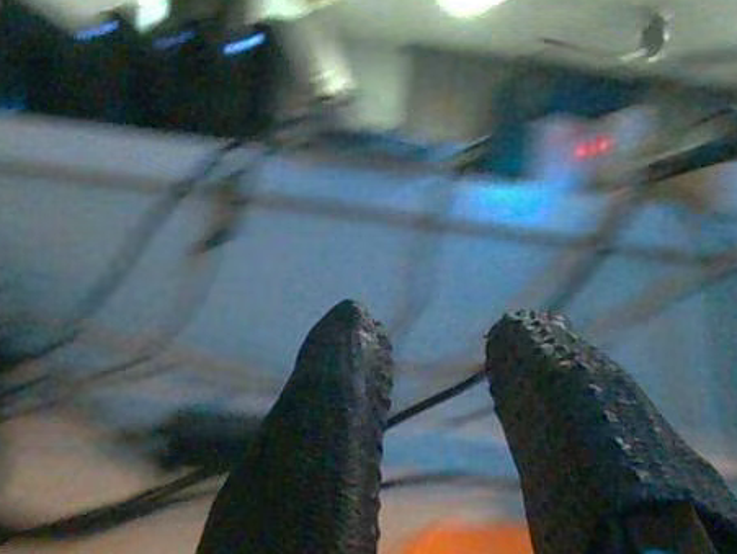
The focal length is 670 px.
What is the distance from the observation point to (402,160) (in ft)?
1.510

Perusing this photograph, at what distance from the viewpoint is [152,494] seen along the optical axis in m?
0.423

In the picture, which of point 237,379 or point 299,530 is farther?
point 237,379

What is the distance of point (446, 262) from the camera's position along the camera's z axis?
506 mm

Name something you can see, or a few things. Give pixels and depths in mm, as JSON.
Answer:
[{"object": "blurred box", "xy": [579, 149], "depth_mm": 530}]

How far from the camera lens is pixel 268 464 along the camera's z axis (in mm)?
68

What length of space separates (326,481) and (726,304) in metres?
0.519

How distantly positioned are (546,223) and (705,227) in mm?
117

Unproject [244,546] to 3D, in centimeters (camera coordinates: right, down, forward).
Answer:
(-1.1, 2.5, 6.1)

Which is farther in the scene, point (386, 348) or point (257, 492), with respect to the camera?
point (386, 348)

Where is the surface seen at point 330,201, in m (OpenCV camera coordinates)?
(-0.027, -0.055, 0.495)

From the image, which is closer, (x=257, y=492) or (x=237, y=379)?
(x=257, y=492)

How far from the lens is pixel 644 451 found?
2.55 inches

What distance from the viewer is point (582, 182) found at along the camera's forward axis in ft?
1.716

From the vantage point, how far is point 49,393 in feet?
1.708

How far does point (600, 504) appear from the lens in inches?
2.45

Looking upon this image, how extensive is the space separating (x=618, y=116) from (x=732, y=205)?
0.112 meters

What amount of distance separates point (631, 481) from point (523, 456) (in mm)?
24
